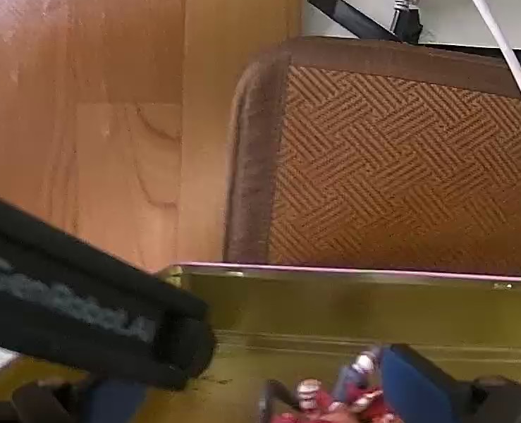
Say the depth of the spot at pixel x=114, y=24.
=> The depth is 38.5 cm.
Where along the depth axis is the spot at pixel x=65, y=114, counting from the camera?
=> It's roughly 40.2 cm from the lens.
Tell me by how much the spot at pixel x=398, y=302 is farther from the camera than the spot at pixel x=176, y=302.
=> Roughly 28.8 cm farther from the camera.
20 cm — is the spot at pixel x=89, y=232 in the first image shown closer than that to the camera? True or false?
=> false
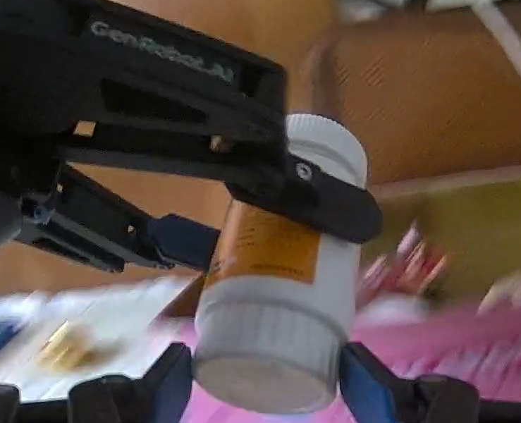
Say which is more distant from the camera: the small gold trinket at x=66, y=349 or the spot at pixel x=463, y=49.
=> The spot at pixel x=463, y=49.
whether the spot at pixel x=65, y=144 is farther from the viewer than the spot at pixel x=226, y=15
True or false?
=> false
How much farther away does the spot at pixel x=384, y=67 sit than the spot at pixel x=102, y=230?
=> 30.0 cm more distance.
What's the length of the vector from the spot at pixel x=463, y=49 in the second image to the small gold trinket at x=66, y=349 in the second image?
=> Around 45.2 cm, point to point.
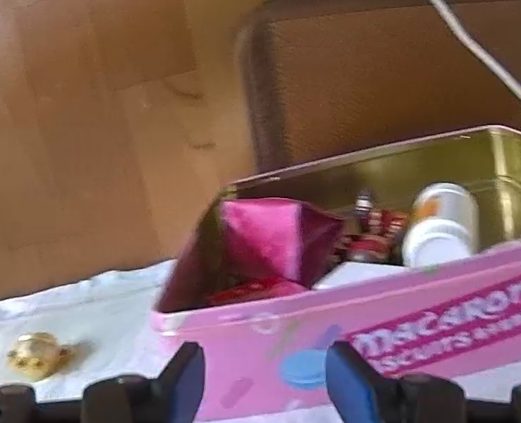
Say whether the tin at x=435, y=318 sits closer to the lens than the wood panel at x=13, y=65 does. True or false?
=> true
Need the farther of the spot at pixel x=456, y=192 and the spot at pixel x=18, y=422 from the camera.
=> The more distant is the spot at pixel x=456, y=192.
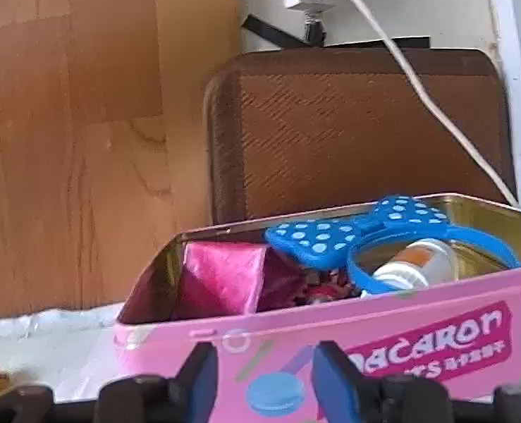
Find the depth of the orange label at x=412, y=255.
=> Estimated at 37.8 cm.
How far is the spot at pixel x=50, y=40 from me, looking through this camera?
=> Maybe 49.7 cm.
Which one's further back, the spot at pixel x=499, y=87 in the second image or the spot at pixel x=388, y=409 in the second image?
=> The spot at pixel x=499, y=87 in the second image is further.
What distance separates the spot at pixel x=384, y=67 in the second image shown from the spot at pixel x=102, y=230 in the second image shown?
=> About 37.9 cm apart.
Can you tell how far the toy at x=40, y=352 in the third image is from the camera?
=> The depth is 37.2 cm.
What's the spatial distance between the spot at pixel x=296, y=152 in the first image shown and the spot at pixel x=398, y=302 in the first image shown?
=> I'd say 13.4 cm.
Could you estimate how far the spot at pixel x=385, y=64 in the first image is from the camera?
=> 37.2 cm, roughly.
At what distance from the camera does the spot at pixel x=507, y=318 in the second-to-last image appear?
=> Its depth is about 24.7 cm.
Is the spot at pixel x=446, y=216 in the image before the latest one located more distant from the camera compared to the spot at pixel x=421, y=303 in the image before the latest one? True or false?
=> true
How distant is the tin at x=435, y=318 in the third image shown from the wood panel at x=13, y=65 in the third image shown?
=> I get 48.2 cm.
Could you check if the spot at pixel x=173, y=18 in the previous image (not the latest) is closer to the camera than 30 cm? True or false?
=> false
